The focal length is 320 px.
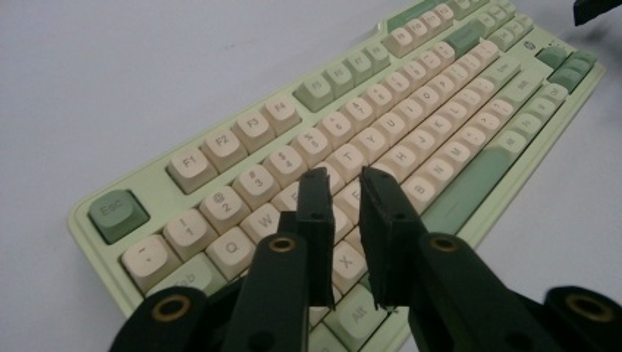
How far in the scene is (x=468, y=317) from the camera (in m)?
0.052

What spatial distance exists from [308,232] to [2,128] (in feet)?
0.764

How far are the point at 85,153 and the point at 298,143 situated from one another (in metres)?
0.134

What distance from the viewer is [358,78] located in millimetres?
205

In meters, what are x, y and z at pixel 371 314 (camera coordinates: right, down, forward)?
(0.025, 0.057, 0.131)

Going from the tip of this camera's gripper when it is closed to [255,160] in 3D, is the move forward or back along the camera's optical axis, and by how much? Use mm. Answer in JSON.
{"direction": "forward", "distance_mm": 53}

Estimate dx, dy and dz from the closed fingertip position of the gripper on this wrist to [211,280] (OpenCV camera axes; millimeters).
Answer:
(-50, 35, 16)

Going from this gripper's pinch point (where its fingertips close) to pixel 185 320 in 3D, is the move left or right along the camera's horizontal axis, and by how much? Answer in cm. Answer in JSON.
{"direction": "left", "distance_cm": 3.2}

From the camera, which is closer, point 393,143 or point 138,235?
point 138,235

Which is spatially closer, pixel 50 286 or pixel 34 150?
pixel 50 286

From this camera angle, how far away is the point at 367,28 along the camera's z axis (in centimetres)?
29.6

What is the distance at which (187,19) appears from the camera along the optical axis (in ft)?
0.910

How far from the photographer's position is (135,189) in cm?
15.0

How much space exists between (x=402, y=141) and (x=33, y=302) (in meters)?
0.203

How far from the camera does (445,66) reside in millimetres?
228

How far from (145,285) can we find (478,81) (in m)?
0.232

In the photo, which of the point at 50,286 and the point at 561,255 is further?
the point at 561,255

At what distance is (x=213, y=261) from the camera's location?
0.453 feet

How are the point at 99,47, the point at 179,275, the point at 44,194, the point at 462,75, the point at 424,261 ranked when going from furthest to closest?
the point at 99,47, the point at 462,75, the point at 44,194, the point at 179,275, the point at 424,261

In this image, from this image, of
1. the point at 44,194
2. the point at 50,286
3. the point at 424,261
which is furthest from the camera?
the point at 44,194

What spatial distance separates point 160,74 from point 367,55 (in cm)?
15.3

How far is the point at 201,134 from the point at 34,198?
10.1 cm

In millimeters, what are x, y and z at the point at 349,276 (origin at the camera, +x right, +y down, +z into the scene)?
(17, 43, 138)

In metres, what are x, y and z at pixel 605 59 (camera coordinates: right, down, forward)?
(0.282, -0.112, 0.304)

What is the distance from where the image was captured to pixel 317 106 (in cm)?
18.9

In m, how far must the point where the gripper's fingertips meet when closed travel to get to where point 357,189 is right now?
0.050

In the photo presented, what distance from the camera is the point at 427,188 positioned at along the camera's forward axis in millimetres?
167
